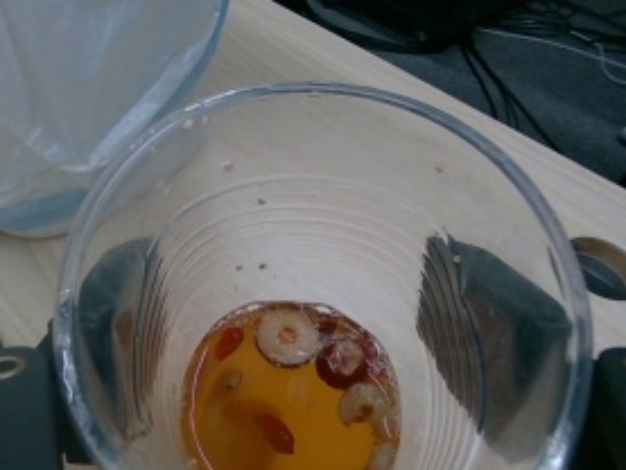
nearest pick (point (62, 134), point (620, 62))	point (62, 134)
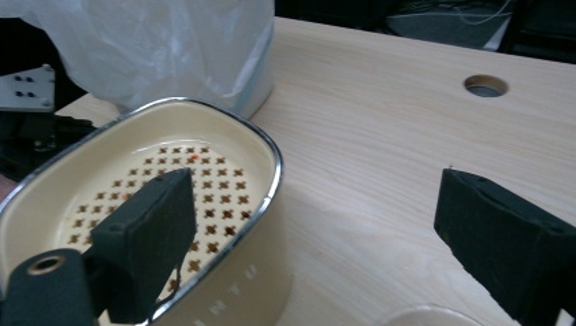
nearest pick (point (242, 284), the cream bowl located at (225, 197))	point (242, 284)
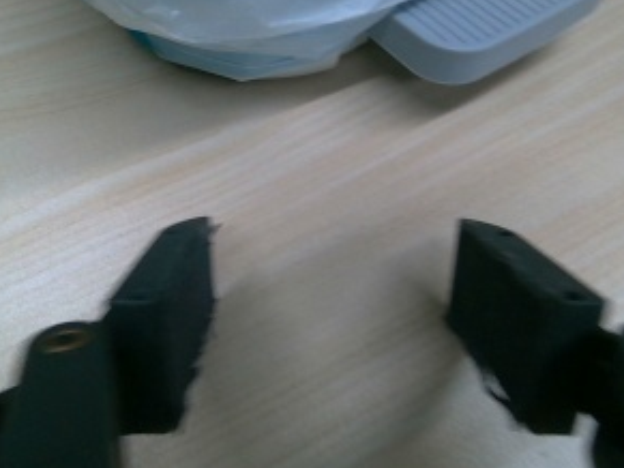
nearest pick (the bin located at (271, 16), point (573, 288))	point (573, 288)
